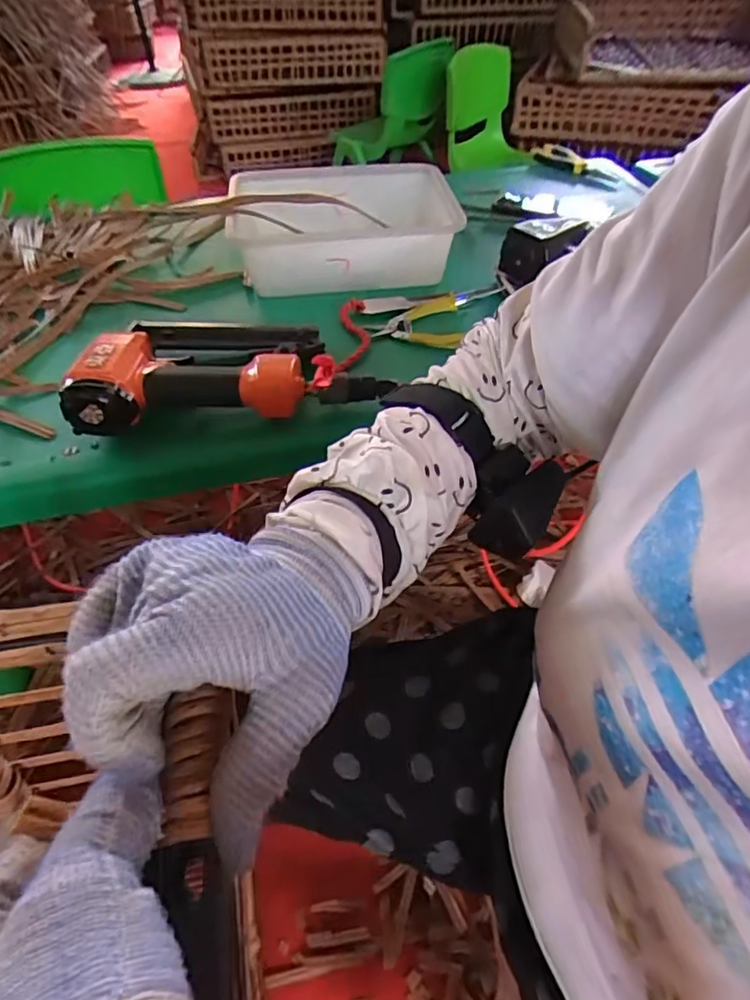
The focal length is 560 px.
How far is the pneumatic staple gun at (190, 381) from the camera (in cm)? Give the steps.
Edges: (62, 379), (322, 353)
Real span ~ 25.3 cm
Span in pixels = sqrt((322 - 62)**2 + (379 - 353)**2) = 261 px
Depth = focal length * real span / span in pixels = 560 * 25.3 / 261 = 54.3 cm
